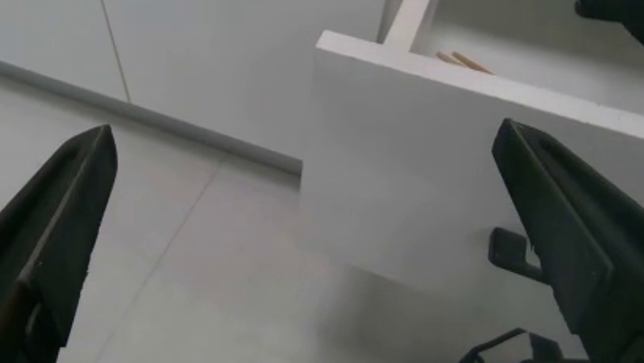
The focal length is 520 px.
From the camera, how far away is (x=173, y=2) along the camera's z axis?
60.3 centimetres

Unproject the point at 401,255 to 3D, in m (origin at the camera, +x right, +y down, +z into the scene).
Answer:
(0.054, 0.052, 0.381)

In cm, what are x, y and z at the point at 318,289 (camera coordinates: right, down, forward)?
(-1.0, 14.6, 72.2)

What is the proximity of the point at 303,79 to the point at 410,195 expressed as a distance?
33.5cm

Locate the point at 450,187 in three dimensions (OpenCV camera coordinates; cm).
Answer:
(7.3, 0.3, 31.6)

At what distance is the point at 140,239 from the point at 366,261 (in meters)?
0.456

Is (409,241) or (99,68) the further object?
(99,68)

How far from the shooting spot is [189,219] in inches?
30.51

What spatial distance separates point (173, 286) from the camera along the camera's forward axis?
0.712 m

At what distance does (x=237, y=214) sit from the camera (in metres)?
0.786

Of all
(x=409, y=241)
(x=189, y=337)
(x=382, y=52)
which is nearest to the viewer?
(x=382, y=52)

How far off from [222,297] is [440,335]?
29.0cm

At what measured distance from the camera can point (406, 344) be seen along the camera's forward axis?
693 mm

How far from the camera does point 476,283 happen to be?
376 millimetres

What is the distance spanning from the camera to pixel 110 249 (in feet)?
2.411

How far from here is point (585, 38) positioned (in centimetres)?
57.2

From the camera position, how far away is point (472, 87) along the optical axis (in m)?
0.262

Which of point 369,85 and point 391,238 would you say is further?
point 391,238

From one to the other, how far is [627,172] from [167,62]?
22.40 inches

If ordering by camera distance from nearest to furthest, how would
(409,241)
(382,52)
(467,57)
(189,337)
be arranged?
1. (382,52)
2. (409,241)
3. (467,57)
4. (189,337)

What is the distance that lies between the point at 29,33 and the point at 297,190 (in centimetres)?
46.8

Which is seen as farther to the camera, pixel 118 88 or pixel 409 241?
pixel 118 88

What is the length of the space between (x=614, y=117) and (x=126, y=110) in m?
0.776
